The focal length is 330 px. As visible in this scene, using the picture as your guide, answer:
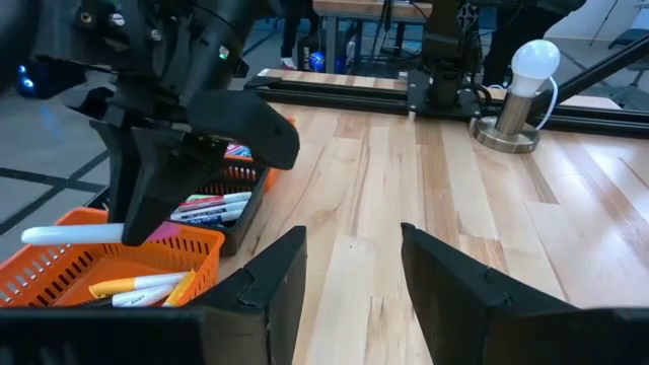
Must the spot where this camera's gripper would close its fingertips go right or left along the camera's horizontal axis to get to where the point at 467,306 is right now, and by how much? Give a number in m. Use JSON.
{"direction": "right", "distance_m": 0.019}

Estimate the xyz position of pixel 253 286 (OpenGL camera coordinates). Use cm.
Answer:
(-1.5, -2.0, -6.6)

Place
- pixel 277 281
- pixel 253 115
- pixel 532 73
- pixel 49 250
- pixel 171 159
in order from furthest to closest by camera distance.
1. pixel 532 73
2. pixel 49 250
3. pixel 171 159
4. pixel 253 115
5. pixel 277 281

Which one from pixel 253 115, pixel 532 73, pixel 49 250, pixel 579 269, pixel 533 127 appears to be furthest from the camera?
pixel 533 127

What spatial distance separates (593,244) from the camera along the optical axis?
35.2 cm

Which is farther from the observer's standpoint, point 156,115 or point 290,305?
point 156,115

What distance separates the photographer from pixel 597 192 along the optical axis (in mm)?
426

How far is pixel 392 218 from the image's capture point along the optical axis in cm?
38.2

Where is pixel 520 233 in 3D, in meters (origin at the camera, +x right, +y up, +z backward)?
(0.216, -0.054, -0.363)

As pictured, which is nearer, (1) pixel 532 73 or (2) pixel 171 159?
(2) pixel 171 159

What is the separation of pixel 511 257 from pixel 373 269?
145mm

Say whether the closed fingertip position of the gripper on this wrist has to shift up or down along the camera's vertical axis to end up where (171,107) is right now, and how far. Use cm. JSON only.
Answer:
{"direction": "up", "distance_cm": 6.4}

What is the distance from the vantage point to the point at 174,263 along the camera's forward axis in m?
0.307

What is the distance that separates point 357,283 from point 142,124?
221 mm

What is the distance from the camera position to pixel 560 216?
1.271 feet

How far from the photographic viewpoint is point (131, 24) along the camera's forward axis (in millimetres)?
173

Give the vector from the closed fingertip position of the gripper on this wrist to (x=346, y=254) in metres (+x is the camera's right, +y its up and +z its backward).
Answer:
(0.010, -0.052, -0.228)

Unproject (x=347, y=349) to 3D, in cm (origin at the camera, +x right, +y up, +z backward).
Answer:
(1.6, -13.0, -26.0)

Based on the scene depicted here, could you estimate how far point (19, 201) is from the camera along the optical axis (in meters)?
1.660

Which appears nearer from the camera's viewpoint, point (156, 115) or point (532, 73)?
point (156, 115)

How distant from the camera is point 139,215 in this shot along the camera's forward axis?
0.196m

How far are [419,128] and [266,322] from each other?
1.788ft

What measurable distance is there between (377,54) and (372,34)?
22.5 cm

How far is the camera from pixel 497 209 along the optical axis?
39.6 centimetres

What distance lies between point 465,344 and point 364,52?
123.06 inches

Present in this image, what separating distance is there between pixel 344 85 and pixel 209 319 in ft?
2.202

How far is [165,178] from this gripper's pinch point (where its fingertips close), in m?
0.139
